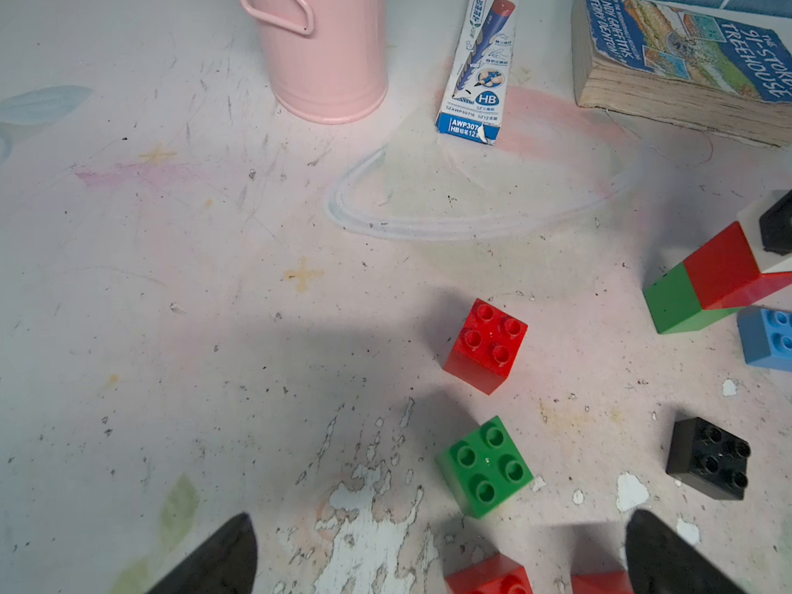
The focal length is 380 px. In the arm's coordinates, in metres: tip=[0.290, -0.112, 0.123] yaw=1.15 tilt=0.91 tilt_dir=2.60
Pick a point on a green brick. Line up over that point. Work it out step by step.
Green brick: at (486, 465)
Spot straight below the gripper: (407, 502)
Error right in the picture ≈ 0.033 m
Error up in the picture ≈ 0.016 m
Picture right, in the arm's axes = (cos(yaw), sin(yaw)) = (cos(1.15), sin(1.15)) = (0.408, 0.913)
Picture up, in the arm's axes = (-sin(yaw), cos(yaw)) = (-0.913, 0.408)
Move = error right × picture right + error up × picture up = 0.033 × (0.408, 0.913) + 0.016 × (-0.913, 0.408) = (-0.001, 0.037) m
New position = tip + move = (0.290, -0.112) + (-0.001, 0.037) = (0.289, -0.075) m
Length of the move = √((-0.001)² + 0.037²) = 0.037 m
Already lined up (within 0.02 m)? 0.037 ≥ 0.02, so no
